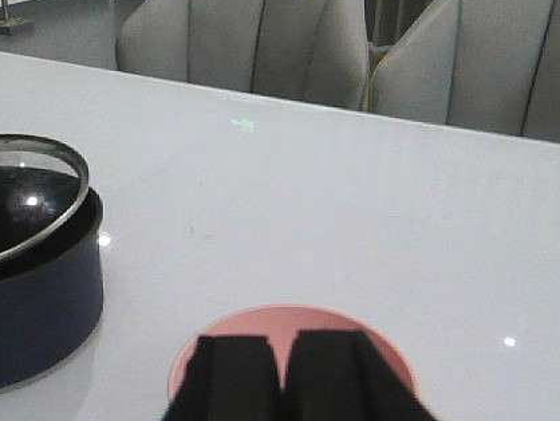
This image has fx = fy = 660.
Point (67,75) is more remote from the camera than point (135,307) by 50.8 centimetres.
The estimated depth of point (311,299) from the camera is 52.4 centimetres.
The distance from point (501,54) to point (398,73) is 17.6 centimetres.
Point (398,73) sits 108.6 centimetres from the camera.
